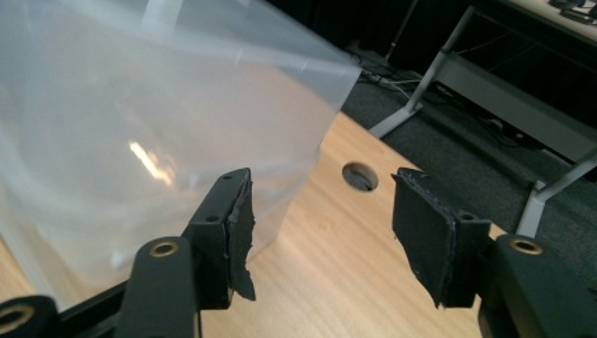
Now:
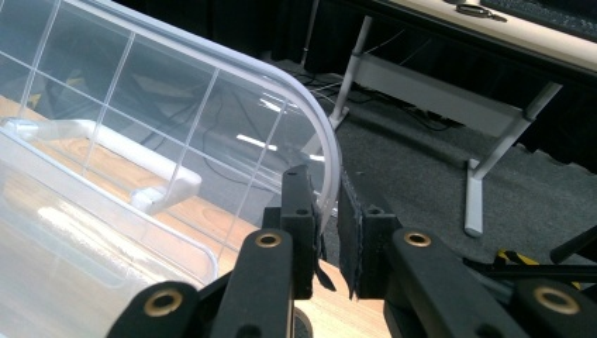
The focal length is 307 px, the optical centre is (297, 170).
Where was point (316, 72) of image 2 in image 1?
[398, 67]
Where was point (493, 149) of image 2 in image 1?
[565, 174]
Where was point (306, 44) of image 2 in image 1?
[395, 39]
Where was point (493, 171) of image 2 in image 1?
[560, 199]
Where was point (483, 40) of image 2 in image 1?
[581, 41]
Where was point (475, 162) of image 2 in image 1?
[541, 184]
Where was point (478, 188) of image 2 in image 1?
[538, 208]
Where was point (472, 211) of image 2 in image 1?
[525, 228]
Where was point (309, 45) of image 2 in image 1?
[397, 41]
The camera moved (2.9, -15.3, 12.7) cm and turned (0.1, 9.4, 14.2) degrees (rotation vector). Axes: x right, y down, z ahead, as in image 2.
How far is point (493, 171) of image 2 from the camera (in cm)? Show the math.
Match in image 1: (560, 199)
Lens distortion: small
Without the rotation = (560, 199) rotated by (-0.1, -9.4, -14.2) degrees = (482, 144)
Parallax in y = 144 - 171 = -27 px
Pixels from centre = 144 - 170 = -26 px
Depth = (focal length * move down - pixels from centre * move ahead) / parallax = (307 * (-15.3) - (-26) * 12.7) / (-27) = (-4697.1 - (-330.2)) / (-27) = -4366.9 / (-27) = 161.7 cm
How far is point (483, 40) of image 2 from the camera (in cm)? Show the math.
Match in image 1: (581, 41)
Lens distortion: small
Without the rotation = (581, 41) rotated by (-0.1, -9.4, -14.2) degrees = (466, 4)
Parallax in y = 4 - 40 = -36 px
Pixels from centre = 4 - 170 = -166 px
Depth = (focal length * move down - pixels from centre * move ahead) / parallax = (307 * (-15.3) - (-166) * 12.7) / (-36) = (-4697.1 - (-2108.2)) / (-36) = -2588.9 / (-36) = 71.9 cm
